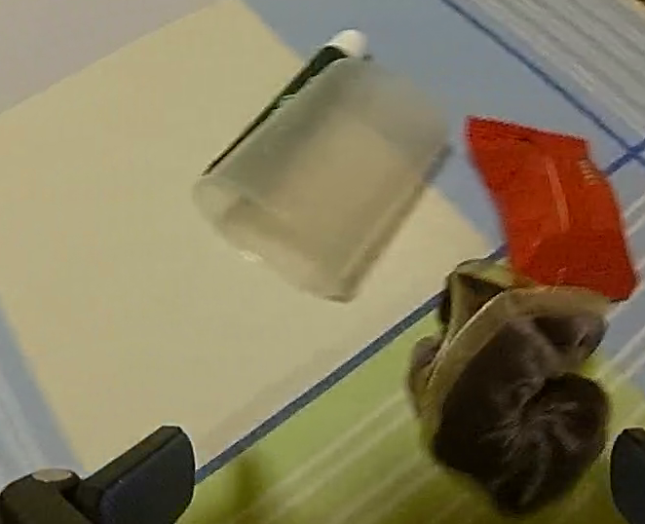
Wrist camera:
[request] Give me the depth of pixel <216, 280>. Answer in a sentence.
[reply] I'd say 0.234 m.
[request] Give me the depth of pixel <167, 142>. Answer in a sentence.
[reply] I'd say 0.267 m.
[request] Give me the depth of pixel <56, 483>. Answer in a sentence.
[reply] I'd say 0.103 m.
